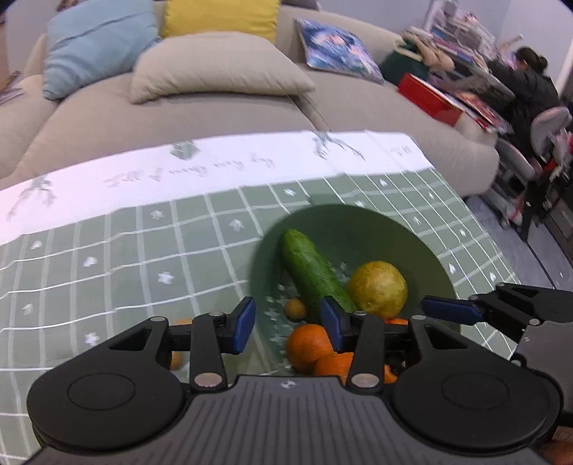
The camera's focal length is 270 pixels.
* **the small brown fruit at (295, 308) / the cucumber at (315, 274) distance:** 1.8 inches.
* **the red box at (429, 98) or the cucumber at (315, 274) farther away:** The red box.
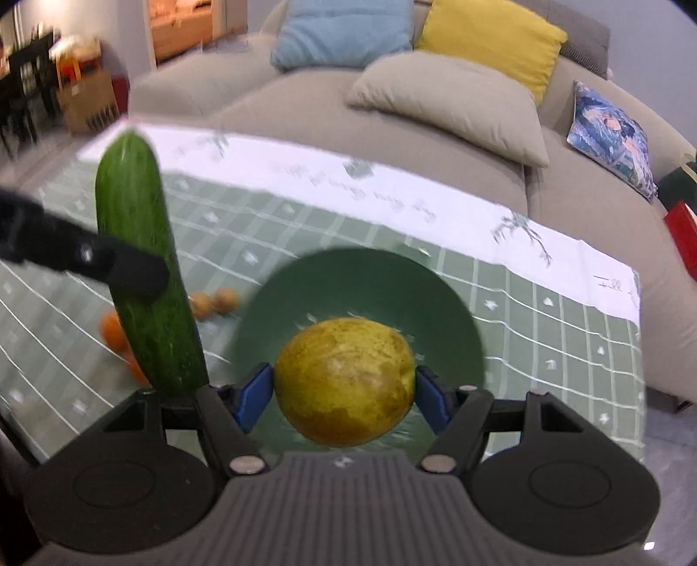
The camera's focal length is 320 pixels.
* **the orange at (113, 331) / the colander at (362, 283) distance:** 10.2 inches.
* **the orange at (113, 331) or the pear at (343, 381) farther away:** The orange.
